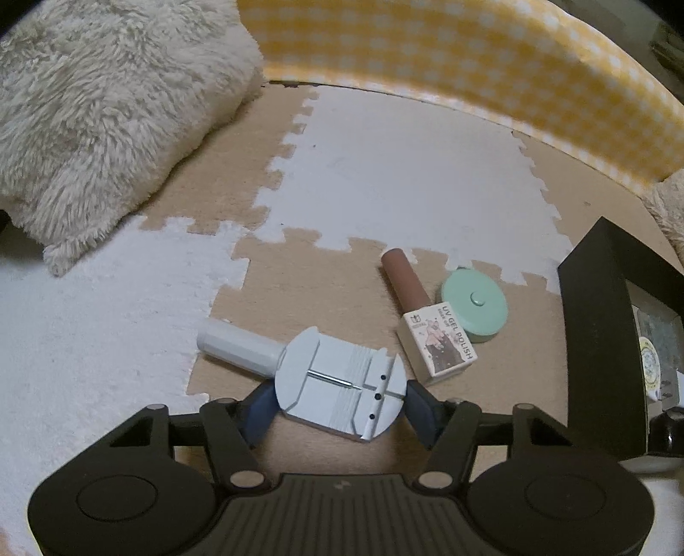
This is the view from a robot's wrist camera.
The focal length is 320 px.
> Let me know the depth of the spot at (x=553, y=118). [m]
0.328m.
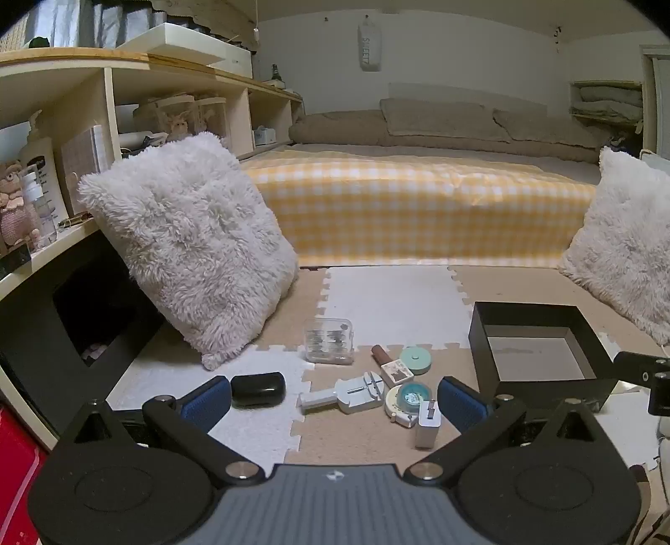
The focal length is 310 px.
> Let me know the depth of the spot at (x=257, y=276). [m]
0.517m.
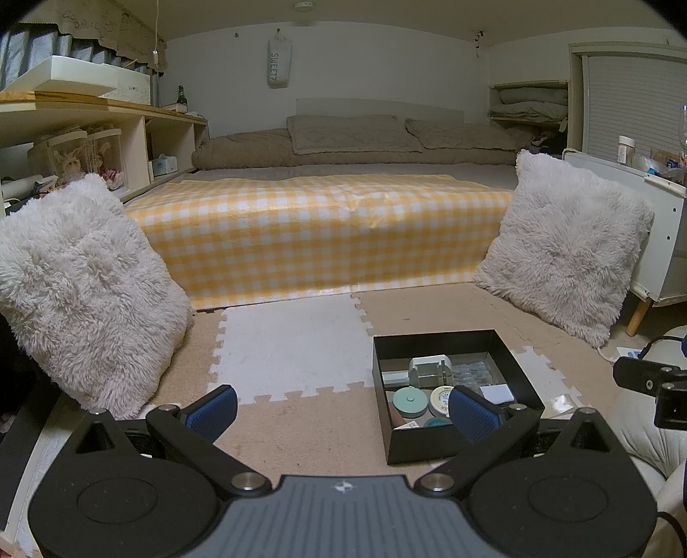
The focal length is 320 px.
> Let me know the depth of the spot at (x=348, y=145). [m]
1.555m.
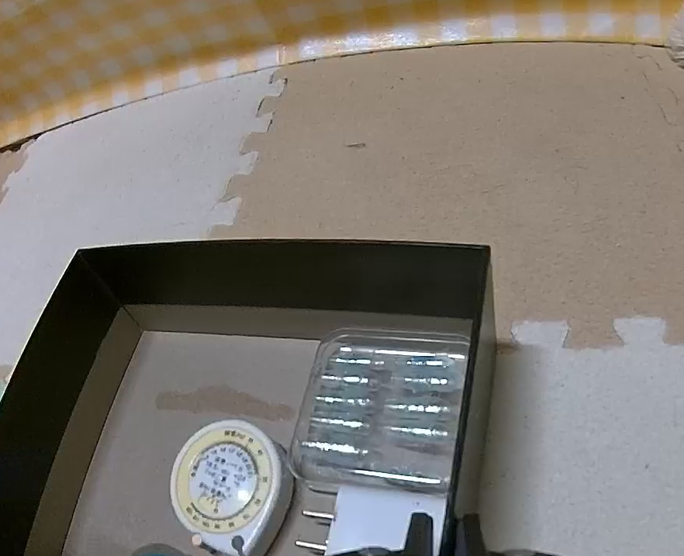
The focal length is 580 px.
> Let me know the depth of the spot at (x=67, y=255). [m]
0.392m.
